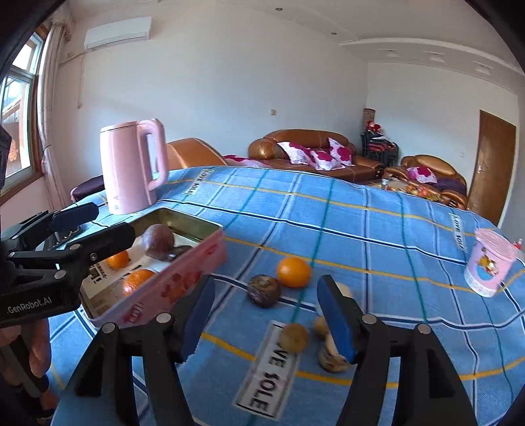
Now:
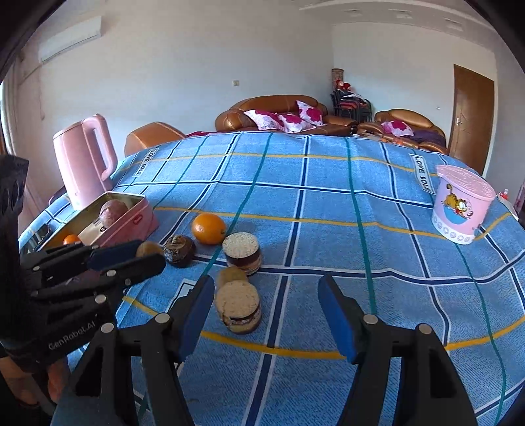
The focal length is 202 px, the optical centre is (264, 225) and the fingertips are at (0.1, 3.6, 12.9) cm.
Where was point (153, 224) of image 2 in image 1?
[223, 256]
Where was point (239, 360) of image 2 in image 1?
[337, 395]
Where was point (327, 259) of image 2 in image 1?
[395, 308]
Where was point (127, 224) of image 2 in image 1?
[202, 253]
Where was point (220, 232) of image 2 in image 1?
[306, 277]
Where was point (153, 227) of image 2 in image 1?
[223, 259]
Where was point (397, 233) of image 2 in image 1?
[441, 287]
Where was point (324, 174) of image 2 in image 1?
[382, 228]
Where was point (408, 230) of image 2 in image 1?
[449, 285]
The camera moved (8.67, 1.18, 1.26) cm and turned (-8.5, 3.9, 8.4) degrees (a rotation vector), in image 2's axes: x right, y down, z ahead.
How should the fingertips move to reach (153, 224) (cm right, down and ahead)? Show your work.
Match in image 1: (223, 256)
Lens distortion: too large to triangulate
Estimated depth ~ 25.0 cm
Right of the camera ~ -15.5 cm
Down from the camera ~ -0.2 cm
From the fingertips = (right, down, depth) - fingertips = (-15.5, -0.2, 25.0) - (0.1, 3.6, 12.9) = (-15.6, -3.8, 12.1) cm
Is that point where the fingertips would close? no
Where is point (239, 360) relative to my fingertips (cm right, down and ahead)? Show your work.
Match in image 1: (337, 395)
Lens distortion: too large to triangulate
Estimated depth ~ 12.0 cm
Right of the camera ~ -1.8 cm
Down from the camera ~ 9.7 cm
From the fingertips = (right, down, depth) - fingertips = (-1.8, 9.7, 12.0) - (0.1, 3.6, 12.9) = (-1.9, 6.1, -0.9) cm
Is that point where the fingertips would close? no
